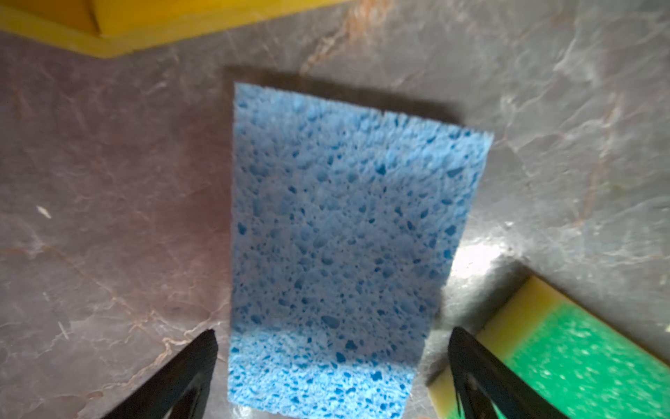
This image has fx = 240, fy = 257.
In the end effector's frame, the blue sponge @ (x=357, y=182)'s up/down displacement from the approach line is 62 millimetres up.
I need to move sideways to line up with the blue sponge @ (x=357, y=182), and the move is 7 millimetres to the right.
